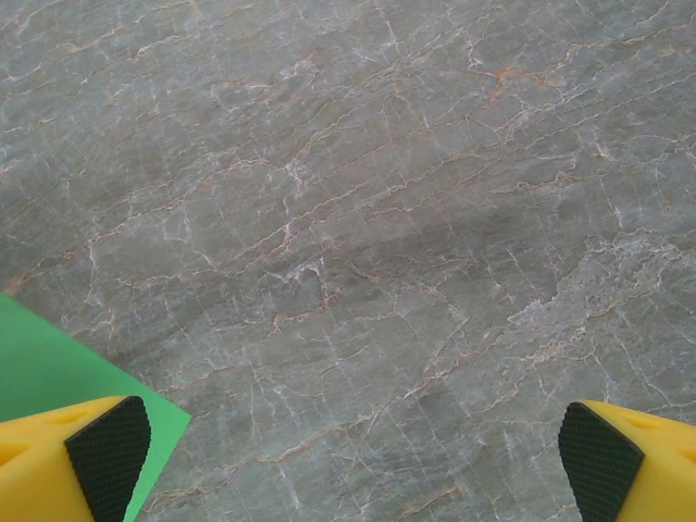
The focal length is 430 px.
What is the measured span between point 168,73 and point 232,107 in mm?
72

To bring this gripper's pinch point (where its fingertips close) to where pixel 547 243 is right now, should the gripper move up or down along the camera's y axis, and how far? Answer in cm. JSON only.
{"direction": "up", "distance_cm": 4.3}

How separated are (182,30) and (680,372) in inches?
16.12

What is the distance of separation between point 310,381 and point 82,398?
0.454 feet

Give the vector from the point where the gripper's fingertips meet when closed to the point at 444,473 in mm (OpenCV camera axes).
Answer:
(44, 70, 112)

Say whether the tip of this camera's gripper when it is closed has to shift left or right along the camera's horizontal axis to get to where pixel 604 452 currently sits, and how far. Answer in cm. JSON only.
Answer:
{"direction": "right", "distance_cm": 4.6}

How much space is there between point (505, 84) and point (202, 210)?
0.21 m

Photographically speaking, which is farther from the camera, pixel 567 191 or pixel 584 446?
pixel 567 191

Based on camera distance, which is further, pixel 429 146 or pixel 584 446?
pixel 429 146

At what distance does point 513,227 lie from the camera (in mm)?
242

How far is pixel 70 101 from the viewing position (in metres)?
0.34

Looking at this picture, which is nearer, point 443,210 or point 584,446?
point 584,446

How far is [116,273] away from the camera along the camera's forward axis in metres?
0.28

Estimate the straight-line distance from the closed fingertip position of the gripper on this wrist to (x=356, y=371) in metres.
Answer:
0.14

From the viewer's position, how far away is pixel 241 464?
22.2cm

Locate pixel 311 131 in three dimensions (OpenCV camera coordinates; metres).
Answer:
(-0.028, -0.086, 0.289)

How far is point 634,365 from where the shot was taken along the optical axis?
207 mm

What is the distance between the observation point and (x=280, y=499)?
0.21 m

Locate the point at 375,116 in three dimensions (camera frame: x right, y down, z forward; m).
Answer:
(0.016, -0.094, 0.284)

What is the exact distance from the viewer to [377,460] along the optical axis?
0.21m

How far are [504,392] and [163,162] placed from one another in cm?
26.6

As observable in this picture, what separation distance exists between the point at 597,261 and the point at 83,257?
1.047ft

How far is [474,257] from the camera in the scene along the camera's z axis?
240 mm

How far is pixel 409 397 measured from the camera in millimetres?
220

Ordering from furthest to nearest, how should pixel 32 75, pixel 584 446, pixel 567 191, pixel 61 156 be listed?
pixel 32 75 → pixel 61 156 → pixel 567 191 → pixel 584 446

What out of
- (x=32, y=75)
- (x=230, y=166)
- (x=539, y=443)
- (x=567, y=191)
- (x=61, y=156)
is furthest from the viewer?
(x=32, y=75)

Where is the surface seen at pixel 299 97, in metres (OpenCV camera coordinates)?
(-0.037, -0.113, 0.301)
